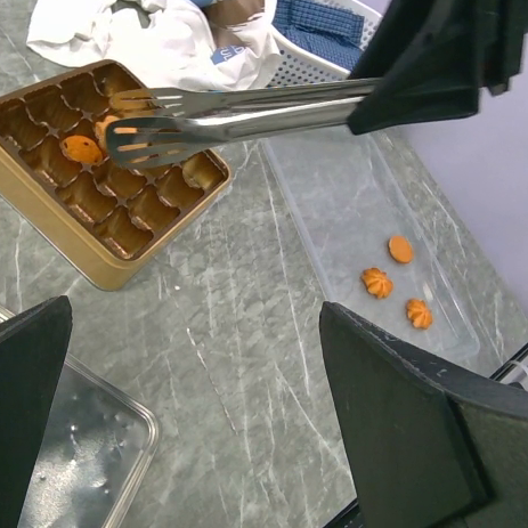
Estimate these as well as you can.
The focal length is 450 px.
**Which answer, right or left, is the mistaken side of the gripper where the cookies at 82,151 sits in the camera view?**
Right.

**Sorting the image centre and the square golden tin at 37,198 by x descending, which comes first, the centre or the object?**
The centre.

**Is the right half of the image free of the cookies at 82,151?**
Yes.

